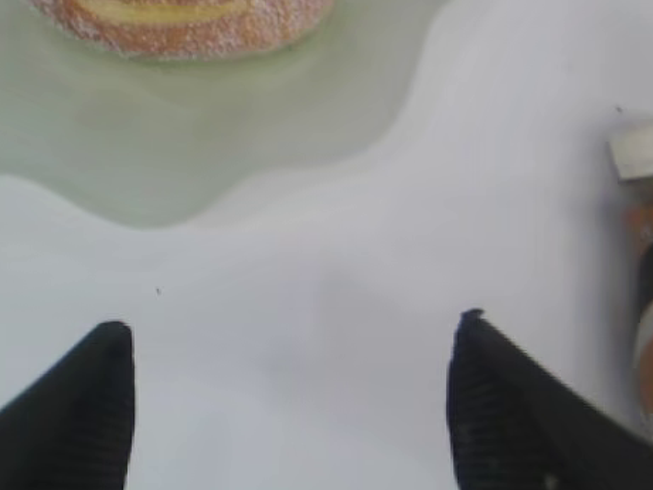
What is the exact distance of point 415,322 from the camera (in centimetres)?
27.3

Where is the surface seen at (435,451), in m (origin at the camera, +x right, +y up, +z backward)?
(0.041, -0.078, -0.278)

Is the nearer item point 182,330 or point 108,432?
point 108,432

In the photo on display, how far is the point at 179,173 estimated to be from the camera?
0.27m

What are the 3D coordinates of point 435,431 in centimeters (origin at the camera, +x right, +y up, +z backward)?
(4.1, -7.0, -27.8)

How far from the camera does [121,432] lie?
11.2 cm

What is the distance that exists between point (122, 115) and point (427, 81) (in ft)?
0.39

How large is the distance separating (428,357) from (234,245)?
0.09 meters

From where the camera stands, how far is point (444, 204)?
0.27 meters

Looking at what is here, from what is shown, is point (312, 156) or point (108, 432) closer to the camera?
point (108, 432)

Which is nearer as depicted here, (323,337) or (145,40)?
(145,40)

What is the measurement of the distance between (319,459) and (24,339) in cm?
12.4

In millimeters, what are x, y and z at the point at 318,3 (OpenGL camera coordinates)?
(-3, 81, -230)

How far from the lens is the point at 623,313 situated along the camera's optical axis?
0.27m

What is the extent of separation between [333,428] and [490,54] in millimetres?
155

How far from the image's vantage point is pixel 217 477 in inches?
10.94

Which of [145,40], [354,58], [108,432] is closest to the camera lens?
[108,432]

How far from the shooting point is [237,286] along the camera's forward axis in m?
0.27

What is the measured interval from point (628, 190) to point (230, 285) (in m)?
0.14

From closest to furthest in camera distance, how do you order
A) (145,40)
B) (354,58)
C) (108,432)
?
(108,432), (145,40), (354,58)

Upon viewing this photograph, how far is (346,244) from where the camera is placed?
270 mm

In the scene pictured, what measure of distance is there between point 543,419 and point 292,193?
7.40 inches

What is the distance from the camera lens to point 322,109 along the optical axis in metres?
0.27
